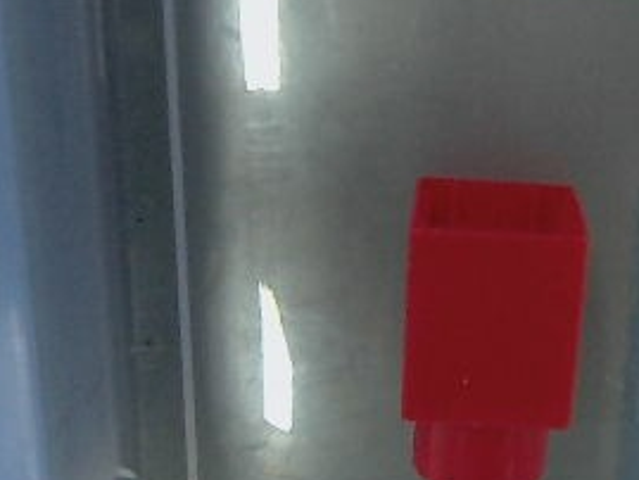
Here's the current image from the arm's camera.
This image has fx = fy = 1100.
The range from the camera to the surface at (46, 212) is 207 mm.
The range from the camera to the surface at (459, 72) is 212 mm.
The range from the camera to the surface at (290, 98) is 217 mm.
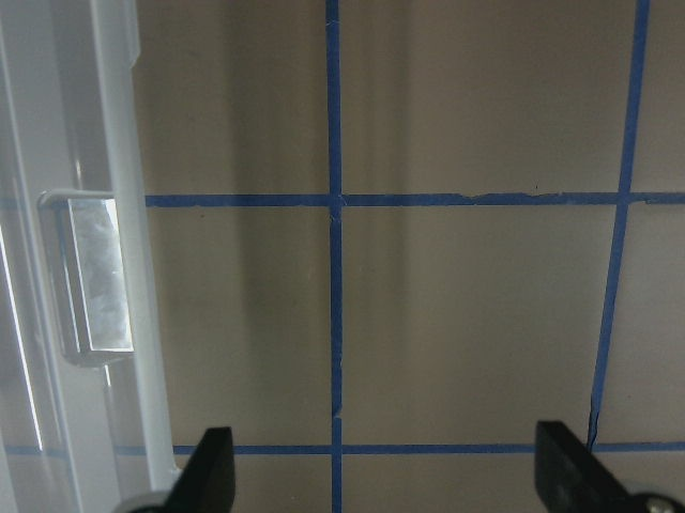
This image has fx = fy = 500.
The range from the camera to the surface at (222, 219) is 417 mm.
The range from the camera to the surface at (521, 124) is 394 mm.
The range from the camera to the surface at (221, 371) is 454 mm.
